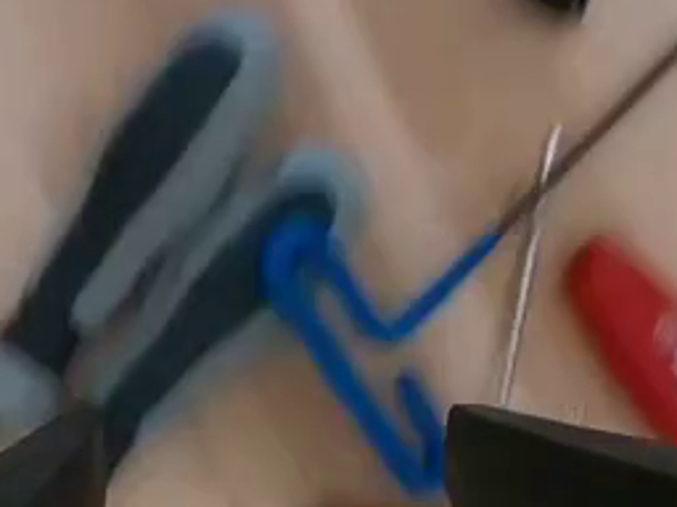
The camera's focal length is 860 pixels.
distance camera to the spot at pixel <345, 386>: 7 inches
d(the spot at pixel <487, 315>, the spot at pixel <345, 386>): 2 inches
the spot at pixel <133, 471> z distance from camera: 8 inches
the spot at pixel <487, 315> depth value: 8 inches
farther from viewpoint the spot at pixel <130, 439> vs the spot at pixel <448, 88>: the spot at pixel <448, 88>
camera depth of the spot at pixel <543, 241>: 9 inches
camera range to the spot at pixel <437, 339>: 8 inches
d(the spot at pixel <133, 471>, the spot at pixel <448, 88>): 5 inches
